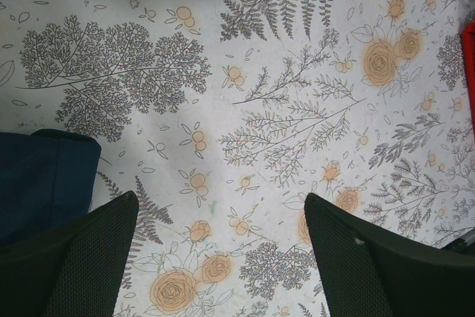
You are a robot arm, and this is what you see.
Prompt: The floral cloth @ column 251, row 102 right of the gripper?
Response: yes

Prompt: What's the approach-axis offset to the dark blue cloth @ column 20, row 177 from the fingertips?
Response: The dark blue cloth @ column 20, row 177 is 25 millimeters ahead.

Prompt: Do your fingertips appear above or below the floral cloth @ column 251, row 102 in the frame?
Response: The fingertips appear below the floral cloth @ column 251, row 102 in the frame.

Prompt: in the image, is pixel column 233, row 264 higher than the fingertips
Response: No.

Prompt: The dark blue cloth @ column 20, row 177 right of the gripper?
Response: no

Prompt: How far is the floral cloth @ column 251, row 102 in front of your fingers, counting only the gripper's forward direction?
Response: 114 millimeters more.

